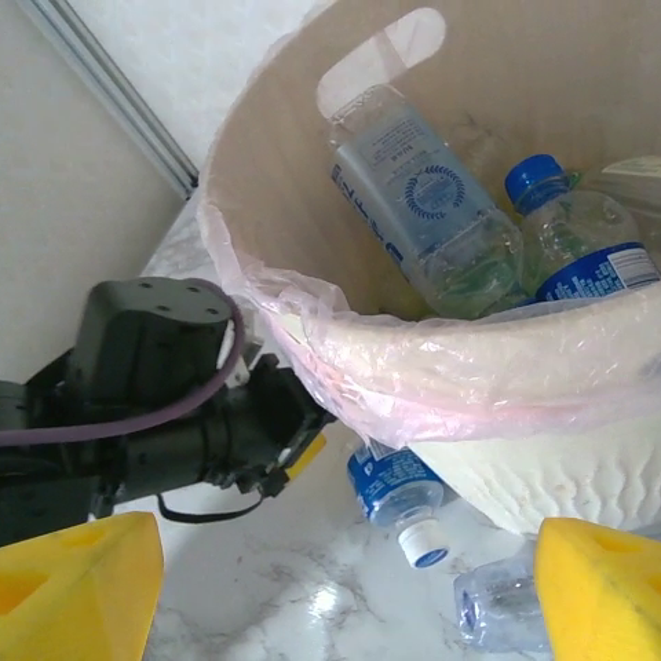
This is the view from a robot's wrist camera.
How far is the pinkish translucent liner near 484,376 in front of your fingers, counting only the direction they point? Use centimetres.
6.2 centimetres in the pointing direction.
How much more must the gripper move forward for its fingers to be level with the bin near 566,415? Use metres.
About 0.072 metres along the axis.
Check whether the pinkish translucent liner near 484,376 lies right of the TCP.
yes
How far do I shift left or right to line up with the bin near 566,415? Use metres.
Probably 0.067 metres to the right.
